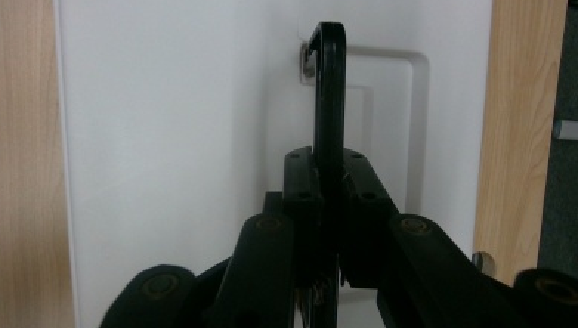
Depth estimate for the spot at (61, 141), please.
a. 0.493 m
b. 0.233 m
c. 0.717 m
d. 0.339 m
b.

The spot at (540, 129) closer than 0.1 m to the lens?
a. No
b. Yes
a.

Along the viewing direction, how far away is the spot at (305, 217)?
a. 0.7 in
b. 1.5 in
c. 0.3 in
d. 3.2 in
d.

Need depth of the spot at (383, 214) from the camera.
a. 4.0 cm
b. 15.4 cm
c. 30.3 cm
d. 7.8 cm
d.

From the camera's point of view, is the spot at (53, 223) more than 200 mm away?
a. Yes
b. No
a.

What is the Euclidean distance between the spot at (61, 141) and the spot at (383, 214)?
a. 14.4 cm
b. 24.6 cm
b.

